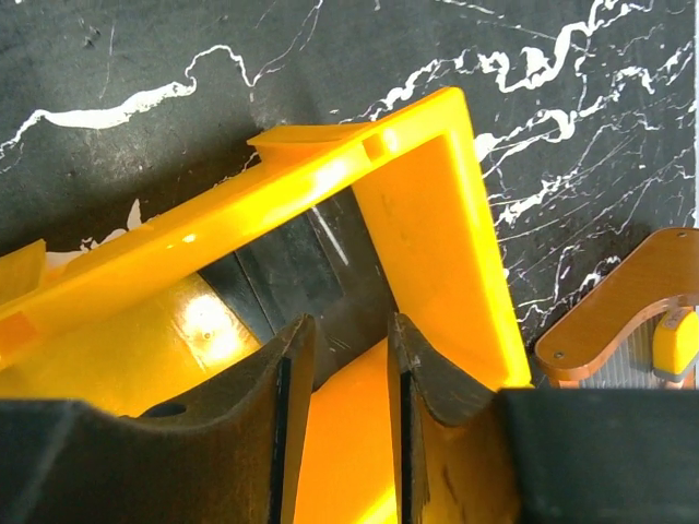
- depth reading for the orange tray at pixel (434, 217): 161 millimeters
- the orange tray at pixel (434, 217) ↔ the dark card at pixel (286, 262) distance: 69 millimeters
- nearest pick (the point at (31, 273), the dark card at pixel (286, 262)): the point at (31, 273)
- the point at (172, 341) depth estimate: 182 millimeters
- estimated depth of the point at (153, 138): 168 millimeters
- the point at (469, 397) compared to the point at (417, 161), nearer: the point at (469, 397)
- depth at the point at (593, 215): 327 millimeters
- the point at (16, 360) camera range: 92 millimeters
